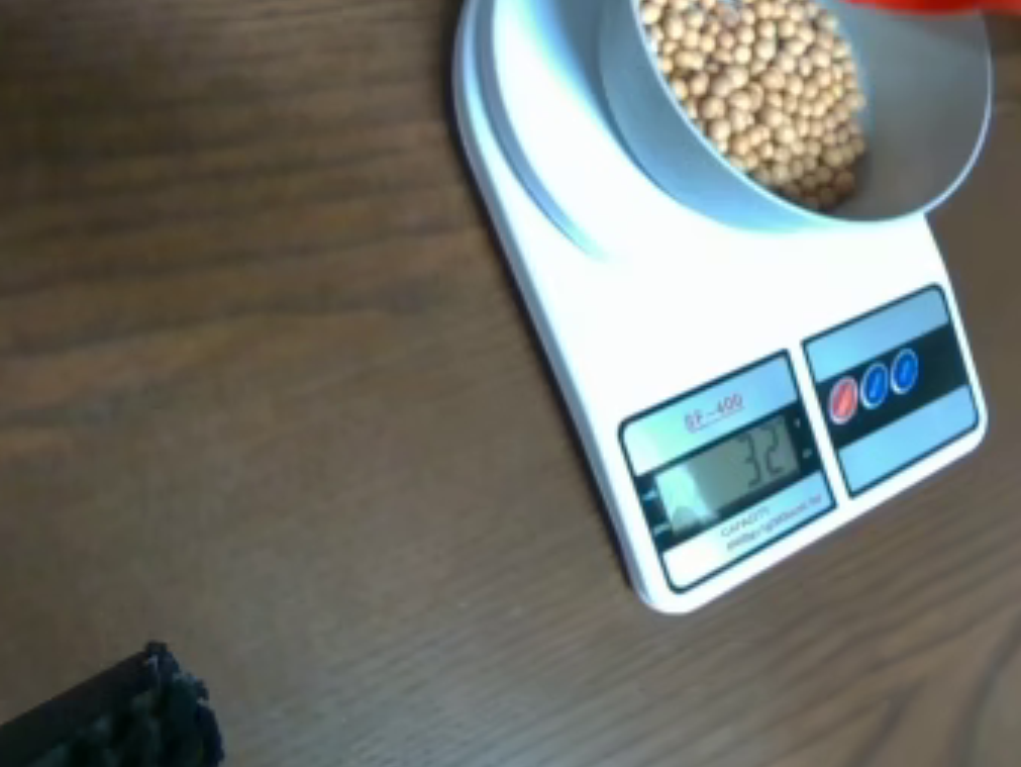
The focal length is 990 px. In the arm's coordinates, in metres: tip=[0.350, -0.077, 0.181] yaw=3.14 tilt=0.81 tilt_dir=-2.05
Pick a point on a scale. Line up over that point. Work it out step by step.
Scale: at (758, 353)
Where the gripper would land: (322, 653)
Error right in the picture: about 0.123 m
Error up in the picture: about 0.092 m
Picture right, in the arm's axes = (cos(yaw), sin(yaw)) = (cos(3.14), sin(3.14)) = (-1.000, 0.002)
Picture up, in the arm's axes = (-sin(yaw), cos(yaw)) = (-0.002, -1.000)
Move = error right * picture right + error up * picture up = 0.123 * (-1.000, 0.002) + 0.092 * (-0.002, -1.000) = (-0.123, -0.092) m
Target = tip + move = (0.350, -0.077) + (-0.123, -0.092) = (0.227, -0.169) m
Length of the move = sqrt((-0.123)^2 + (-0.092)^2) = 0.154 m
Lined up before moving (within 0.02 m)? 0.154 >= 0.02, so no
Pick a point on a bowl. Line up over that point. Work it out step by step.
Bowl: at (919, 53)
Where the gripper would land: (322, 653)
Error right in the picture: about 0.153 m
Error up in the picture: about 0.182 m
Picture right, in the arm's axes = (cos(yaw), sin(yaw)) = (cos(3.14), sin(3.14)) = (-1.000, 0.002)
Picture up, in the arm's axes = (-sin(yaw), cos(yaw)) = (-0.002, -1.000)
Move = error right * picture right + error up * picture up = 0.153 * (-1.000, 0.002) + 0.182 * (-0.002, -1.000) = (-0.153, -0.182) m
Target = tip + move = (0.350, -0.077) + (-0.153, -0.182) = (0.197, -0.259) m
Length of the move = sqrt((-0.153)^2 + (-0.182)^2) = 0.238 m
Lined up before moving (within 0.02 m)? 0.238 >= 0.02, so no
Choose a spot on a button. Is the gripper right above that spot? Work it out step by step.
Button: at (907, 368)
Where the gripper would land: (322, 653)
Error right in the picture: about 0.186 m
Error up in the picture: about 0.095 m
Picture right, in the arm's axes = (cos(yaw), sin(yaw)) = (cos(3.14), sin(3.14)) = (-1.000, 0.002)
Picture up, in the arm's axes = (-sin(yaw), cos(yaw)) = (-0.002, -1.000)
Move = error right * picture right + error up * picture up = 0.186 * (-1.000, 0.002) + 0.095 * (-0.002, -1.000) = (-0.186, -0.095) m
Target = tip + move = (0.350, -0.077) + (-0.186, -0.095) = (0.164, -0.172) m
Length of the move = sqrt((-0.186)^2 + (-0.095)^2) = 0.209 m
Lined up (within 0.02 m)? 0.209 >= 0.02, so no
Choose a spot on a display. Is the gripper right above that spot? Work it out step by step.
Display: at (743, 465)
Where the gripper would land: (322, 653)
Error right in the picture: about 0.120 m
Error up in the picture: about 0.057 m
Picture right, in the arm's axes = (cos(yaw), sin(yaw)) = (cos(3.14), sin(3.14)) = (-1.000, 0.002)
Picture up, in the arm's axes = (-sin(yaw), cos(yaw)) = (-0.002, -1.000)
Move = error right * picture right + error up * picture up = 0.120 * (-1.000, 0.002) + 0.057 * (-0.002, -1.000) = (-0.120, -0.057) m
Target = tip + move = (0.350, -0.077) + (-0.120, -0.057) = (0.230, -0.134) m
Length of the move = sqrt((-0.120)^2 + (-0.057)^2) = 0.133 m
Lined up (within 0.02 m)? 0.133 >= 0.02, so no
